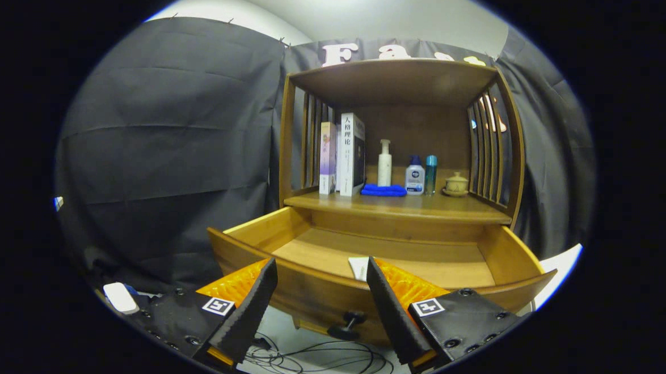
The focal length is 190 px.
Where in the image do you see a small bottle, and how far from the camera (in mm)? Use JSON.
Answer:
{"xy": [414, 176], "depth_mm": 528}

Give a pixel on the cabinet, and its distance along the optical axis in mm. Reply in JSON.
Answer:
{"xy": [396, 84], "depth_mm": 441}

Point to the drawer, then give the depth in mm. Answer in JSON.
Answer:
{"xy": [323, 293], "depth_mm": 171}

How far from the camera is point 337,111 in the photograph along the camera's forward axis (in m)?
0.702

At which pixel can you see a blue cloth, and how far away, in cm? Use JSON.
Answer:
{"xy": [383, 190], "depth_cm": 52.0}

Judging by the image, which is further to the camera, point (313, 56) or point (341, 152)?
point (313, 56)

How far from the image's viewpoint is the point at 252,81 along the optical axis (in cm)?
92.3

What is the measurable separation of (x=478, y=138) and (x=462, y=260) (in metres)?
0.416

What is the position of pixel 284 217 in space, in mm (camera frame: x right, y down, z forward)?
(-113, 81, 418)

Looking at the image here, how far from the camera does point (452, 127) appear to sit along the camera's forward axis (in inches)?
21.73

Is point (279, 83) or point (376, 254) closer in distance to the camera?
point (376, 254)

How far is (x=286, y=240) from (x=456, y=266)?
15.65 inches

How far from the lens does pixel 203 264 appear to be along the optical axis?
71.6 cm

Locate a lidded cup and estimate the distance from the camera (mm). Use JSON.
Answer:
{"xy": [456, 185], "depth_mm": 481}

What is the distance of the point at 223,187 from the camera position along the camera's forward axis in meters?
0.806

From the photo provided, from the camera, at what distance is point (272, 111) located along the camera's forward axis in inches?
38.73

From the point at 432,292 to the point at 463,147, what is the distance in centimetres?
66.8

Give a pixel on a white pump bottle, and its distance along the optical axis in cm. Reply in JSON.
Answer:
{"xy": [384, 163], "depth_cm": 57.2}

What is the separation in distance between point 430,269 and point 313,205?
0.967 feet

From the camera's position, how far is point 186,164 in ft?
2.128

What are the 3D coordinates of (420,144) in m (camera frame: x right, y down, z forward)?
(0.322, -0.177, 0.613)

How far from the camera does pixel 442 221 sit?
308 mm

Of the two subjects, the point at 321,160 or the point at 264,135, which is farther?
the point at 264,135
